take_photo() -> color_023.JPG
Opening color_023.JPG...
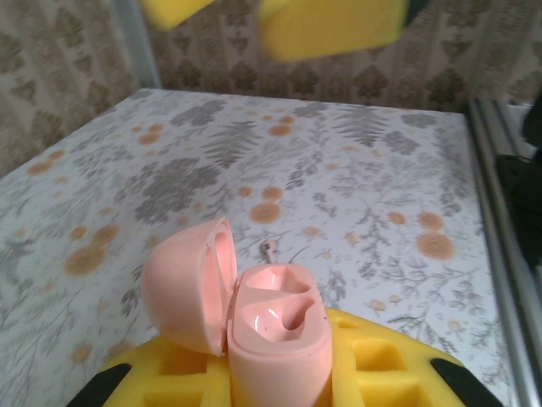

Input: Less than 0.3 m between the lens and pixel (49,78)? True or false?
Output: False.
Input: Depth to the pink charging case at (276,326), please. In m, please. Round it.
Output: Roughly 0.07 m.
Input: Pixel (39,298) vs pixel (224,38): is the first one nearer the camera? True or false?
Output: True.
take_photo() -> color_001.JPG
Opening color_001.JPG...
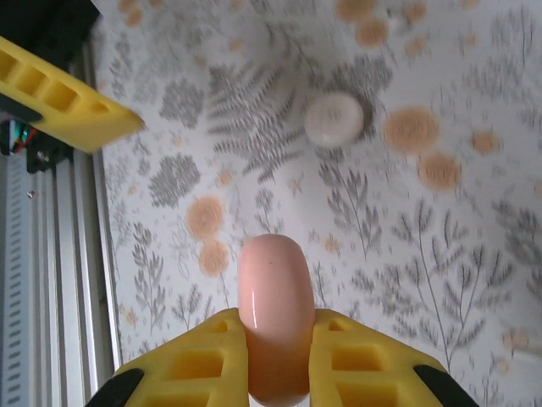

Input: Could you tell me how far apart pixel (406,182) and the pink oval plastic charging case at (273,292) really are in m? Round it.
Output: Roughly 0.20 m.
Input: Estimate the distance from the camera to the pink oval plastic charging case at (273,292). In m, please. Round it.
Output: Roughly 0.08 m.
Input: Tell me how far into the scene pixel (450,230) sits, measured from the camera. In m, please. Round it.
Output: Roughly 0.23 m.
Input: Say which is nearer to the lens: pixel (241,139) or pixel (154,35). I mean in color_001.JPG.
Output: Pixel (241,139).
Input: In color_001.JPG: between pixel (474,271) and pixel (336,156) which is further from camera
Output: Pixel (336,156).
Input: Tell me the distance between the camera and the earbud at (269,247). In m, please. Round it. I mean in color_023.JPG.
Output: Roughly 0.37 m.
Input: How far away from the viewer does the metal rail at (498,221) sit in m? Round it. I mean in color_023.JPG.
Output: Roughly 0.39 m.
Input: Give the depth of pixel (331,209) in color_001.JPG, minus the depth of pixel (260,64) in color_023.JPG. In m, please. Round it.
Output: -0.45 m.
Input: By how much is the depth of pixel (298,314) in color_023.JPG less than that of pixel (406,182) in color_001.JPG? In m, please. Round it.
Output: 0.18 m.
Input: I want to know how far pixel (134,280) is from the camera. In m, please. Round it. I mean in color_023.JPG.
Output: Roughly 0.36 m.
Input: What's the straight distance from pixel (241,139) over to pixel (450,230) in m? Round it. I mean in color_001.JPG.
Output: Roughly 0.20 m.
